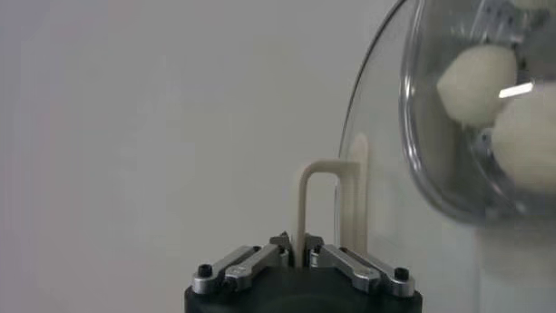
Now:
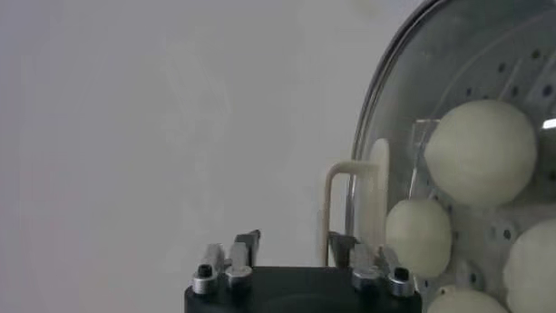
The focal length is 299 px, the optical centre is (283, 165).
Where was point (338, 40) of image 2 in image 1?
out of view
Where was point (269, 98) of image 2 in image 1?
[315, 13]
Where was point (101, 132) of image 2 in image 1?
[154, 48]
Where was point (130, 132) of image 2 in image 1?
[181, 49]
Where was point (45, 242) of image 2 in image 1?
[103, 151]
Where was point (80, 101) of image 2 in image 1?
[135, 19]
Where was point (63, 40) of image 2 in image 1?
out of view
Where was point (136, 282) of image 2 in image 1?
[185, 189]
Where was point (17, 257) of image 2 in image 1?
[79, 164]
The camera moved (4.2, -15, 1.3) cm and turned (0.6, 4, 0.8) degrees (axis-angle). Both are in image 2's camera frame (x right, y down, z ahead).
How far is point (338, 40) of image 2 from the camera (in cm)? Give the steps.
Same point in image 1: out of view, so can't triangulate
Estimated depth ≈ 53.7 cm
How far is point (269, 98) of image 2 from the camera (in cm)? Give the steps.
Same point in image 1: (315, 13)
Lens distortion: small
With the camera's turn undone = (315, 13) rotated by (-0.6, -4, -0.8) degrees = (292, 17)
Shift in y = 17 - 98 = -81 px
Pixels from centre = 17 - 165 = -148 px
Depth = (focal length × move down - pixels from centre × move ahead) / shift = (299 × (-15) - (-148) × 1.3) / (-81) = (-4485 - (-192.4)) / (-81) = -4292.6 / (-81) = 53.0 cm
